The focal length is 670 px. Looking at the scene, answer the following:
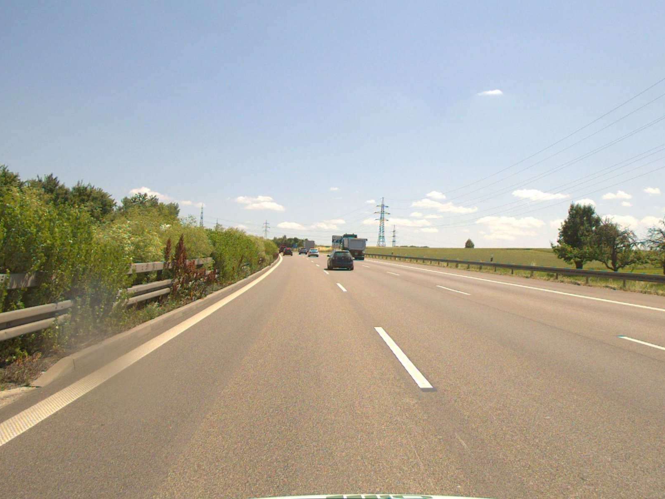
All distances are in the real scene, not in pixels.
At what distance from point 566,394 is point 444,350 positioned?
326 cm

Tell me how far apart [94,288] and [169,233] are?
29.3 ft

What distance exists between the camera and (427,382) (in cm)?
775

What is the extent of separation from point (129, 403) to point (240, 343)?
13.8 feet

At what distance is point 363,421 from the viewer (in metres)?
6.01

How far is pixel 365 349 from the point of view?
34.0 ft

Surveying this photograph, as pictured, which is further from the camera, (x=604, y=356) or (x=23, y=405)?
(x=604, y=356)

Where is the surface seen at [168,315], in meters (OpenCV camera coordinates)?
(-3.36, 1.29, 13.76)

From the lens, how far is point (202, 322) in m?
14.2

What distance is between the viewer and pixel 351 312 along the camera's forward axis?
1625 centimetres

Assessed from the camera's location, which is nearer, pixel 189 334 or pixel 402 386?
pixel 402 386

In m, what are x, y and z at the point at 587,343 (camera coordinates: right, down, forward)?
(4.20, 1.47, 10.96)

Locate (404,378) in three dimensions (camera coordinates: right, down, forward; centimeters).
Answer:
(85, 146, 797)

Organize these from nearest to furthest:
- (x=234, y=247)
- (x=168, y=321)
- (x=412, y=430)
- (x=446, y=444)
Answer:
(x=446, y=444) < (x=412, y=430) < (x=168, y=321) < (x=234, y=247)

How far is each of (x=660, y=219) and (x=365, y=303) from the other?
4835 centimetres

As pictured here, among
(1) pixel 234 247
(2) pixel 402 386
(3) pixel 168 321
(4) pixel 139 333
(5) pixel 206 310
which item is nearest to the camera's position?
(2) pixel 402 386

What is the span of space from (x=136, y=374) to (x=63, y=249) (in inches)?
87.3

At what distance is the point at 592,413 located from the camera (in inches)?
247

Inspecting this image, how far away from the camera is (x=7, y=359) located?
8.24m

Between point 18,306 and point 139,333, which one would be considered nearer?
point 18,306

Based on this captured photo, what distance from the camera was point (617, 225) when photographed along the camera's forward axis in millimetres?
68297

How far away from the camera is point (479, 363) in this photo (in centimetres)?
911

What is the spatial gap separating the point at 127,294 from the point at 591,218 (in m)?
72.5
